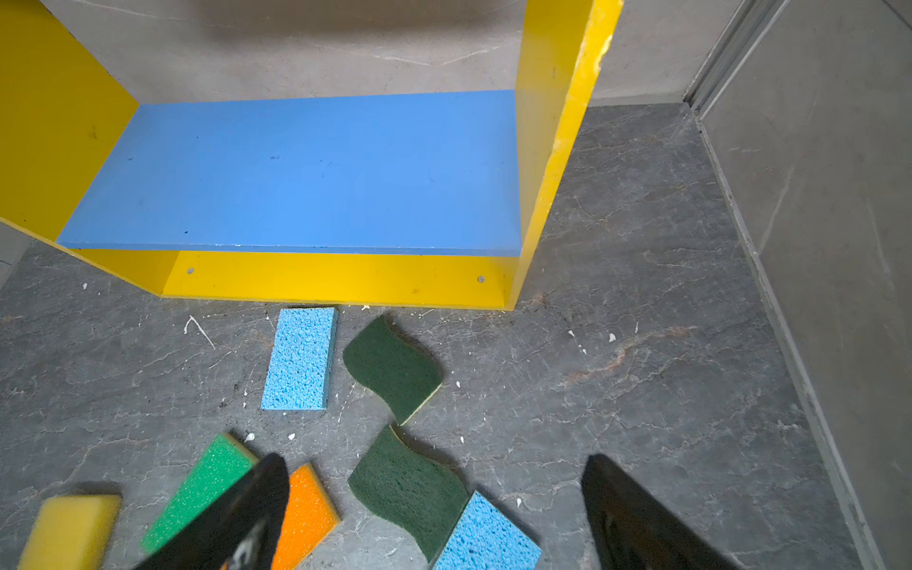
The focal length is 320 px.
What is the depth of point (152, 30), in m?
0.511
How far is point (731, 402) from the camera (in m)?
0.349
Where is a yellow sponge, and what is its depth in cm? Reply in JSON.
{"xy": [68, 541], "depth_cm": 33.1}
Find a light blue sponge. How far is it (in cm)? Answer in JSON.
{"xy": [305, 331], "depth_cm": 41.6}
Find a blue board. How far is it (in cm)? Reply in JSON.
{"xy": [378, 173], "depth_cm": 33.8}
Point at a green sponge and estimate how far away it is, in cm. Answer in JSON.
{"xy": [403, 485], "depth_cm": 32.7}
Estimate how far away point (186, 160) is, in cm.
37.3
